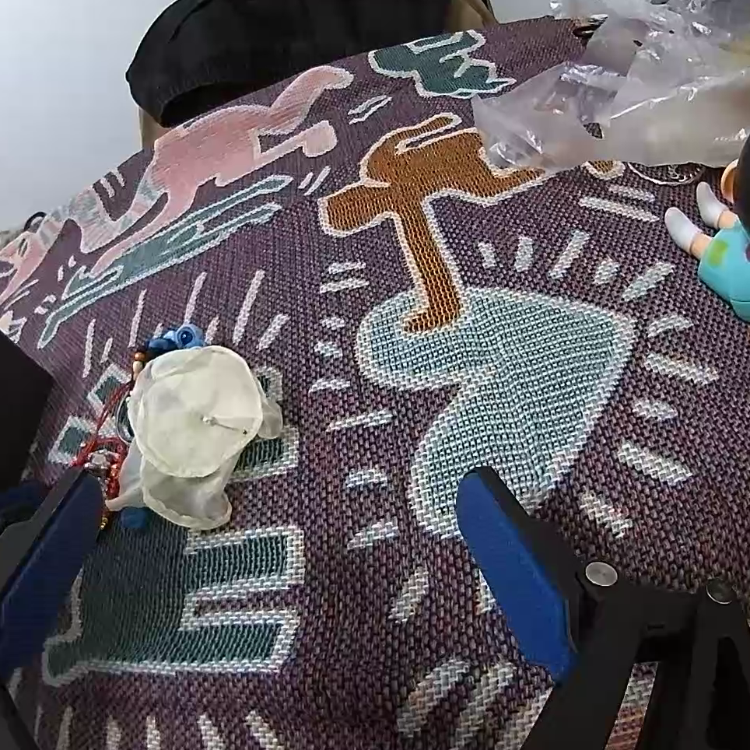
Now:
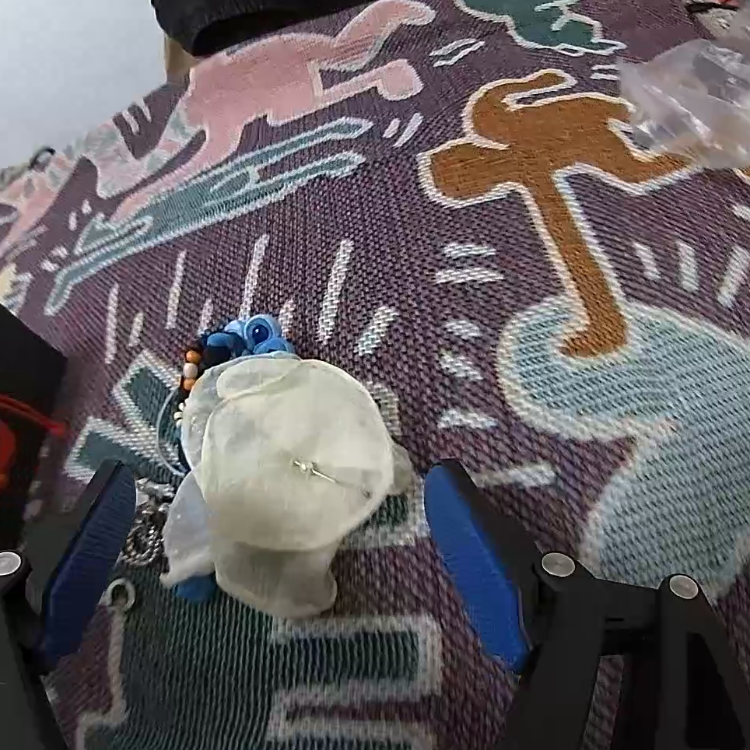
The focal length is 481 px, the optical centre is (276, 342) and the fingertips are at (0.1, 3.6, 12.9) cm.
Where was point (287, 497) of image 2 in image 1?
[194, 441]
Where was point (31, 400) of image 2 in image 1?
[23, 409]
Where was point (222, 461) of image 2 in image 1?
[151, 421]
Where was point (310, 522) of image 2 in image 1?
[208, 457]
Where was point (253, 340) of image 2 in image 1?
[181, 342]
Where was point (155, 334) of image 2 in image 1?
[120, 352]
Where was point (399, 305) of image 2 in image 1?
[290, 312]
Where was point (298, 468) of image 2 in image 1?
[202, 421]
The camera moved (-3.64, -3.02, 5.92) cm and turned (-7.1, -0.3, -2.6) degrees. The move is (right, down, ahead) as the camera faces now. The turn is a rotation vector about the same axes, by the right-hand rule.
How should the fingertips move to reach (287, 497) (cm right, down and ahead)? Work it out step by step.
Match in image 1: (194, 441)
Lens distortion: small
With the camera's turn undone = (194, 441) rotated by (7.1, 0.3, 2.6) degrees = (195, 376)
Shift in y = 376 - 497 = -121 px
Pixels from centre = 376 - 342 = 34 px
Depth = (focal length · move down - pixels from centre · move ahead) / shift = (481 · (-3.02) - 34 · 5.92) / (-121) = (-1452.62 - 201.28) / (-121) = -1653.9 / (-121) = 13.7 cm
Right of the camera = (x - centre x) · depth / focal length = (287 - 276) · 13.7 / 481 = 0.3 cm
Down from the camera = (y - centre y) · depth / focal length = (497 - 342) · 13.7 / 481 = 4.4 cm
Offset = (right, down, depth) - fingertips = (0.3, 4.4, 13.7) - (0.1, 3.6, 12.9) = (0.2, 0.8, 0.8) cm
Would closing now pinch that exact spot? maybe
